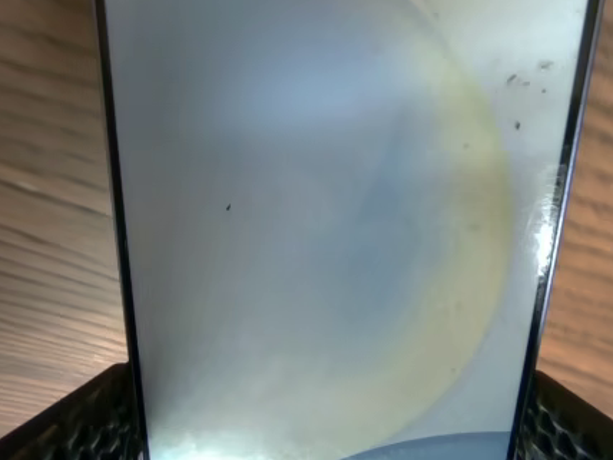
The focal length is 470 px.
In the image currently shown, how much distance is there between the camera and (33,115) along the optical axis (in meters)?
0.100

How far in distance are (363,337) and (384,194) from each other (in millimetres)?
27

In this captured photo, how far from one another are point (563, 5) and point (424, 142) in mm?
28

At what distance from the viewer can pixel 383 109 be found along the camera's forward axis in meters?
0.071

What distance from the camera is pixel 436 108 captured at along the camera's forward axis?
0.071m

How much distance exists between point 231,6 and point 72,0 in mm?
38

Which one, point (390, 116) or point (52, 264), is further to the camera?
point (52, 264)

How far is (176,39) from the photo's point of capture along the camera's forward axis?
6.9cm

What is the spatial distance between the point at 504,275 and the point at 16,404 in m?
0.169

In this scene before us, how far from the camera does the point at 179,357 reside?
0.087 meters

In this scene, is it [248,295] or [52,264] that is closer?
[248,295]

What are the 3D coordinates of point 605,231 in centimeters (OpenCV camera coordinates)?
(8.3, 0.0, 12.4)

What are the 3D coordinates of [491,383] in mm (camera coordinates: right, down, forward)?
(35, 29, 85)

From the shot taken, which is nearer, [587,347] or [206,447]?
[206,447]

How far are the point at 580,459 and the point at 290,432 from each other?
5.2 cm

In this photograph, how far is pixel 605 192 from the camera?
11.5 centimetres

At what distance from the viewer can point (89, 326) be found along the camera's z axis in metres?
0.142

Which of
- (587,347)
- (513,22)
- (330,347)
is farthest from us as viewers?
(587,347)

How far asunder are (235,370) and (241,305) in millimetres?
14

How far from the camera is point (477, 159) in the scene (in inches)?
2.88

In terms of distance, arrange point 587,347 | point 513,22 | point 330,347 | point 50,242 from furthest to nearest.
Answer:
point 587,347 > point 50,242 > point 330,347 > point 513,22

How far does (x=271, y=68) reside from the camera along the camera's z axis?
2.75 inches

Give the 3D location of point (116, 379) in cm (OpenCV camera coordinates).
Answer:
(-3.4, 2.7, 8.5)
